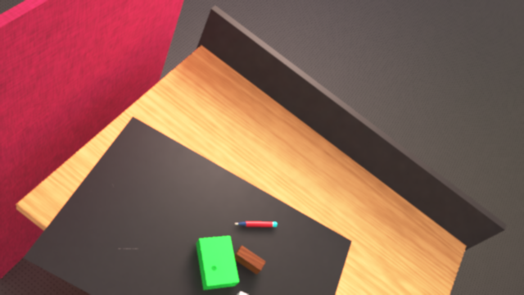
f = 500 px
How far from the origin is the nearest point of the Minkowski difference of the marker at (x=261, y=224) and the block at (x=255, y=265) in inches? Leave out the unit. 2.4
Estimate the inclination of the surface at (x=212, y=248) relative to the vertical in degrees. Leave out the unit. 90
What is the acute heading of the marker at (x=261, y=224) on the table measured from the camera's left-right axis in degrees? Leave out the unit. 7
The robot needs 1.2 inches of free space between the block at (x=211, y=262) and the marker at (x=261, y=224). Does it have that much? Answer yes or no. yes
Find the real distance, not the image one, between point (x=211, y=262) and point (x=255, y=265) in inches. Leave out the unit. 4.1
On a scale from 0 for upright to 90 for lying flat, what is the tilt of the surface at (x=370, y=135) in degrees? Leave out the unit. 1
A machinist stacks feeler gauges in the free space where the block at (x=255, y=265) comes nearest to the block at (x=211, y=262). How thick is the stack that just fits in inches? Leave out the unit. 0.3
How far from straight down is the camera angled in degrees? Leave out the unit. 38
